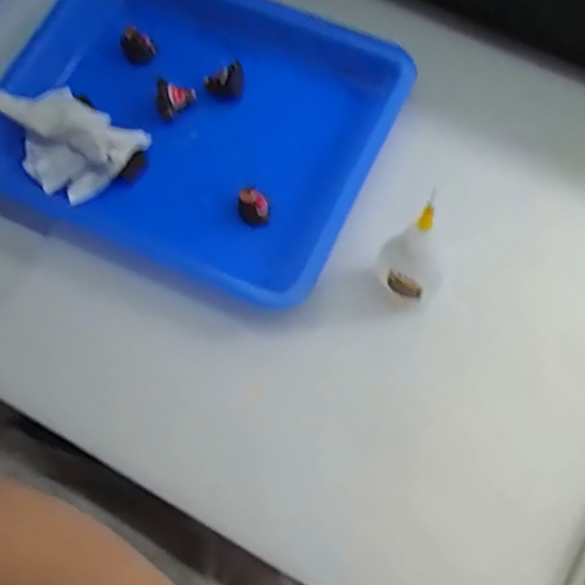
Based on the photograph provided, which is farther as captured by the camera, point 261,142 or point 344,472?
point 261,142

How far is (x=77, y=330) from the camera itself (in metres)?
0.329

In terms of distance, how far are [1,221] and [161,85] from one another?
0.392ft

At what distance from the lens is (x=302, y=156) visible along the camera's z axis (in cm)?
36.0

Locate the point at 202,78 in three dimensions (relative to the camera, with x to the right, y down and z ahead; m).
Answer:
(-0.054, -0.128, 0.379)

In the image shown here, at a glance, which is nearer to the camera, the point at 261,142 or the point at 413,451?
the point at 413,451

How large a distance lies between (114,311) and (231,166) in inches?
4.13

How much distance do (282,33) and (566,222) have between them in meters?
0.197

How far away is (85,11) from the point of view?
0.377 metres

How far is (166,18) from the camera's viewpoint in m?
0.377

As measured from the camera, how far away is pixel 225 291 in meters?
0.328

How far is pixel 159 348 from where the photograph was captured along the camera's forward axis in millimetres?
323

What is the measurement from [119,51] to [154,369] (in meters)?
0.195

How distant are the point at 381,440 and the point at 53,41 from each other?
0.299 m

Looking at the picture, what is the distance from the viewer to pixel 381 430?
329 mm

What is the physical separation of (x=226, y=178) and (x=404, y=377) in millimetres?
150

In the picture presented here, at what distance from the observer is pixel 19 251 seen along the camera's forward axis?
352mm

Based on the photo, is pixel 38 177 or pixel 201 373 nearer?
pixel 201 373

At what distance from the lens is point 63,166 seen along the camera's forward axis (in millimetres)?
356

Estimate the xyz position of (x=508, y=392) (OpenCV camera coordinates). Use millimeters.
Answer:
(116, 54, 328)

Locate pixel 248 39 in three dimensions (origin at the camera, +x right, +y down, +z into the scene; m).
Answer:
(-0.026, -0.147, 0.366)
